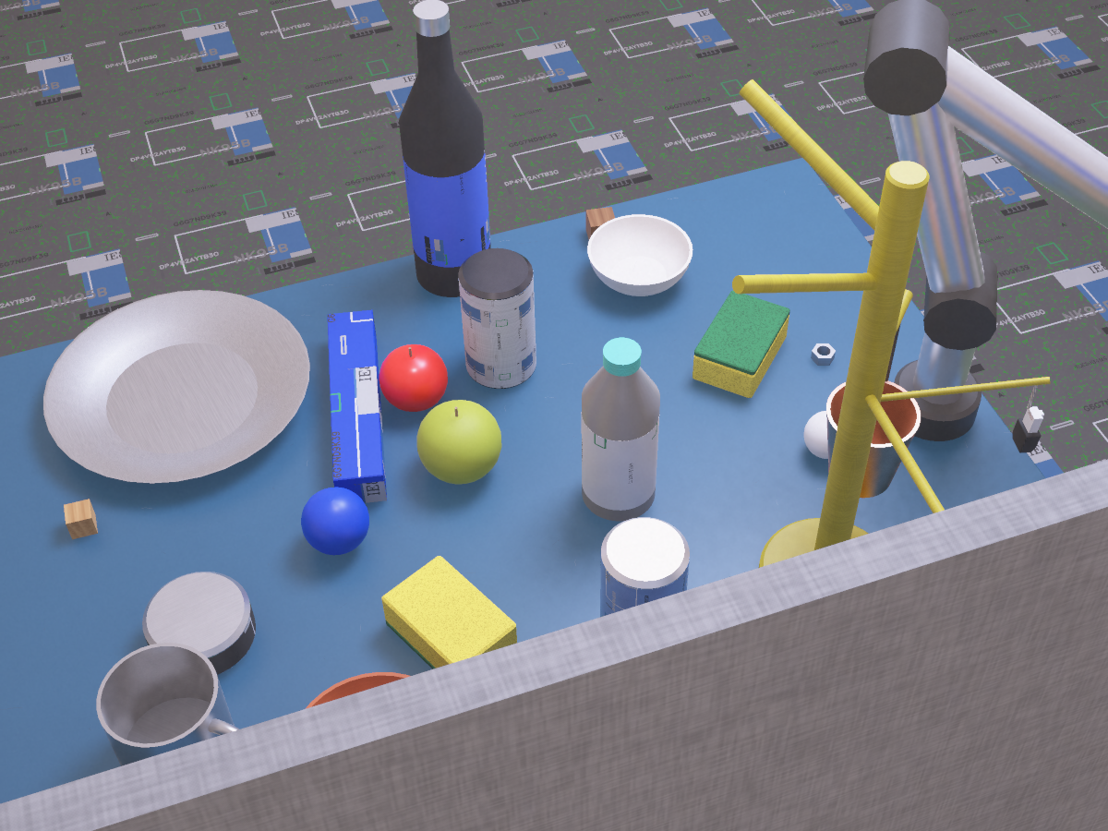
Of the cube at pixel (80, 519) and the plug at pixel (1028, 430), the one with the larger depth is the cube.
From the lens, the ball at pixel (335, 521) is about 122 centimeters away.
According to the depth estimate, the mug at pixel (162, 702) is 116 centimeters from the camera.
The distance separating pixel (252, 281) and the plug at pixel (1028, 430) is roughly 188 centimeters.
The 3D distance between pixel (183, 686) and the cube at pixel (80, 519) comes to 20 centimeters.
